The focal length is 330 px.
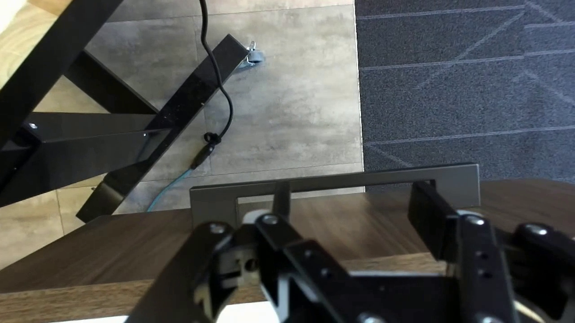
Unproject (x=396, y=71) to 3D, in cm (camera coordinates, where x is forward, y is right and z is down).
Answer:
(98.0, 31.8, -27.2)

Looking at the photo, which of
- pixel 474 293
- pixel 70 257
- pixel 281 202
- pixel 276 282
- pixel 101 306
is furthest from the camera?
pixel 70 257

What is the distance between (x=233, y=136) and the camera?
0.997 metres

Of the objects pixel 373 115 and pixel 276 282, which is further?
pixel 373 115

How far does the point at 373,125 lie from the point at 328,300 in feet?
3.146

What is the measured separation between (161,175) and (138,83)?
27.8cm

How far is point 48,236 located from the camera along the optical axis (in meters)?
1.013

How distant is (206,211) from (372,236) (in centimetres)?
12.6

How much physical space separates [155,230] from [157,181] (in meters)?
0.793

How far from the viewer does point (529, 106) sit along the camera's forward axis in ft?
3.273

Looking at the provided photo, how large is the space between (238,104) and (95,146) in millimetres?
542

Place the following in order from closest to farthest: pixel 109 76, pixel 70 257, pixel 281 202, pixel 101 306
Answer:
pixel 281 202 < pixel 101 306 < pixel 70 257 < pixel 109 76

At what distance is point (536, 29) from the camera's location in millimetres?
978

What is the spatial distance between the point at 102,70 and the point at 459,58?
3.267 ft

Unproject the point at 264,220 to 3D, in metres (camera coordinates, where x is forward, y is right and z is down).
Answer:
(0.121, -0.009, 0.021)

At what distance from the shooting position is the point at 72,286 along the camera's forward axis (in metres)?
0.180

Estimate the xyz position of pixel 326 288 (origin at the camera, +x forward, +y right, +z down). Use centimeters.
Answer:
(8.0, 0.9, 3.1)

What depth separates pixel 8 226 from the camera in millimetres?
1000

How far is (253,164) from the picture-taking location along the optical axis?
1.004 metres

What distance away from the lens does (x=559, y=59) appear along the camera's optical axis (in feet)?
3.245

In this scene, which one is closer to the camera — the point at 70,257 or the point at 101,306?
the point at 101,306

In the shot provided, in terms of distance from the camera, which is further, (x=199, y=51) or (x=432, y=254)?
(x=199, y=51)

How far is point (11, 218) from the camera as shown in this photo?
0.997 m
